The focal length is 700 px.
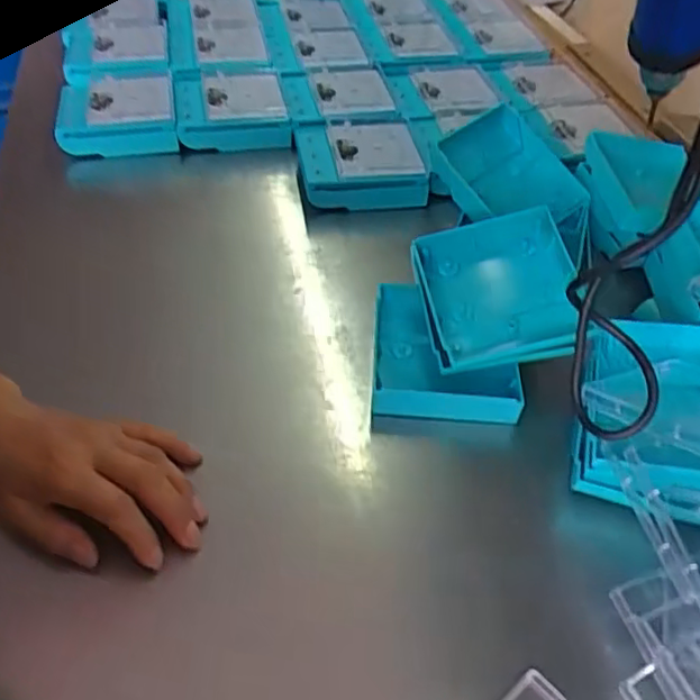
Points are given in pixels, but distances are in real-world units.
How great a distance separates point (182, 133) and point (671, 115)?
0.479 meters

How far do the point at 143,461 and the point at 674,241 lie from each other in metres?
0.417

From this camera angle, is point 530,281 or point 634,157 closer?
point 530,281

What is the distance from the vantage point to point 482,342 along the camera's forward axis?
48.3 centimetres

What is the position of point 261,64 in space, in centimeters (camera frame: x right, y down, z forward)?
(-9.5, -30.6, 75.2)

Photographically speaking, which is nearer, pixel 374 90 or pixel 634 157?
pixel 634 157

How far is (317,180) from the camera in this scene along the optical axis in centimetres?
63.2

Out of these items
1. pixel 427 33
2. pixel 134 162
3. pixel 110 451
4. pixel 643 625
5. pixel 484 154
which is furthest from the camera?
pixel 427 33

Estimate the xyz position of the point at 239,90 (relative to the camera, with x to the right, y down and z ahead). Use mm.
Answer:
(-114, -269, 727)

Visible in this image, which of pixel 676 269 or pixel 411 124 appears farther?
pixel 411 124

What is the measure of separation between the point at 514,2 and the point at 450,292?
0.613 m

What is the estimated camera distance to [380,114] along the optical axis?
69.3cm

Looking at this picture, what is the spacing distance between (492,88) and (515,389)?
41.7 cm

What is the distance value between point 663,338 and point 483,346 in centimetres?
12.2

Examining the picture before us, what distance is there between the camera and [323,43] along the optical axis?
819 mm

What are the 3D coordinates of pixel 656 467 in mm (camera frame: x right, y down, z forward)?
(176, 68, 405)

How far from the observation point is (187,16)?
0.847 meters

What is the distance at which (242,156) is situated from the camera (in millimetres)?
688

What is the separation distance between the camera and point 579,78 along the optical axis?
78.7 cm

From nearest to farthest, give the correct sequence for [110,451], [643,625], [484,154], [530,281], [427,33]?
[643,625]
[110,451]
[530,281]
[484,154]
[427,33]

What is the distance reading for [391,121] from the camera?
0.695 meters

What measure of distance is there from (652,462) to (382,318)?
0.228m

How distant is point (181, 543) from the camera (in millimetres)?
403
